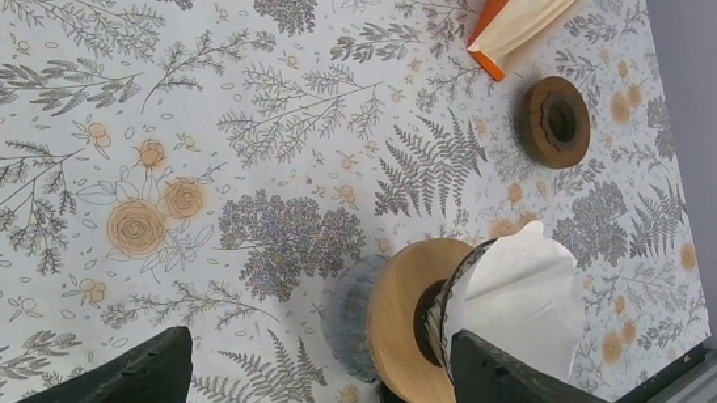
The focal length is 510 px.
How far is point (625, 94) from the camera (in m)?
0.655
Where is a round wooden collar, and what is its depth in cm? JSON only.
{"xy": [414, 275], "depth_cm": 34.4}
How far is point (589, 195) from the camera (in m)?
0.610
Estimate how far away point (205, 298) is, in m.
0.383
